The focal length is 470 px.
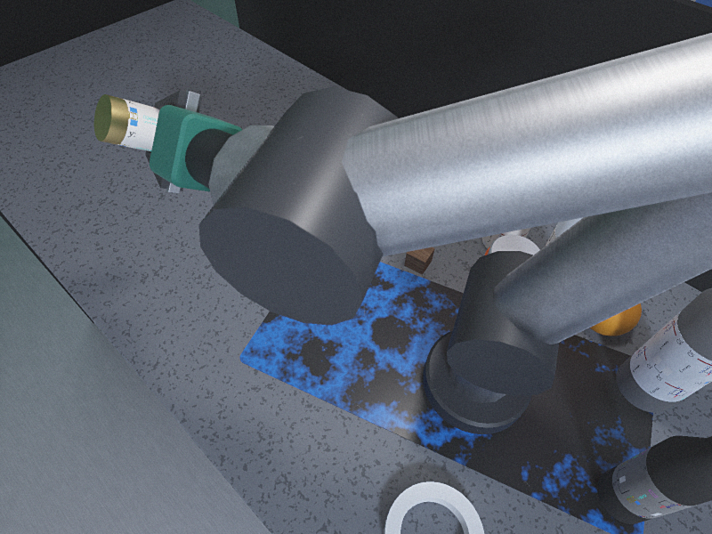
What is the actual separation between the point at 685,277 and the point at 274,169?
0.965 feet

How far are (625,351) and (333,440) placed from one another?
0.44 meters

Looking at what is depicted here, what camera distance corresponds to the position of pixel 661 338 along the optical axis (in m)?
0.56

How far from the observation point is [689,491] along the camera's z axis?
43.6 cm

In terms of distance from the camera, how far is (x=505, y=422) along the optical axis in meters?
0.58

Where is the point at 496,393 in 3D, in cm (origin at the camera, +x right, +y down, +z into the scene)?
(17.0, 15.4, 57.2)

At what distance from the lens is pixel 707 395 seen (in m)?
0.65

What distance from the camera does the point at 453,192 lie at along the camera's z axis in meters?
0.25

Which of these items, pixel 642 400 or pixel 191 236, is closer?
pixel 642 400

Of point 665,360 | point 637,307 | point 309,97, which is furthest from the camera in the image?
point 637,307

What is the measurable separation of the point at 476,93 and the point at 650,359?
676mm

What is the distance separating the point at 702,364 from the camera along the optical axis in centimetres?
51.9

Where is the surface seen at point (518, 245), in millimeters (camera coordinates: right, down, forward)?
(213, -29, 619)

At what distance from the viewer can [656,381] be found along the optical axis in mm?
580

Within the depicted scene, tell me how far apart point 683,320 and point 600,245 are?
259 mm

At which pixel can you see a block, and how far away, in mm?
[419, 259], 732 mm

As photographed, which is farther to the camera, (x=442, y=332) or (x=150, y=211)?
(x=150, y=211)

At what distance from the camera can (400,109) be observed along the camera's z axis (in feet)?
4.02
